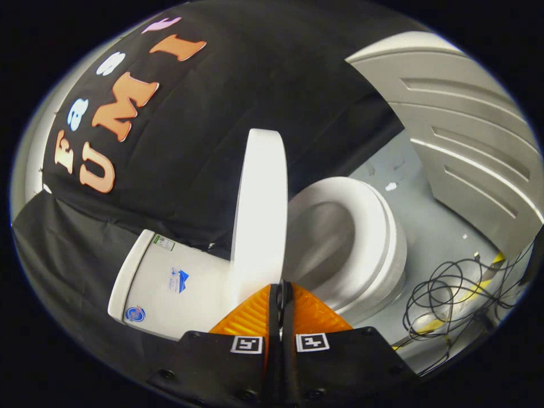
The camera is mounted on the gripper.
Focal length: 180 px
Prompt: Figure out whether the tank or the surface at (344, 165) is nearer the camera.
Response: The tank.

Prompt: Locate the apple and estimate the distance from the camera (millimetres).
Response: I don't see an apple.

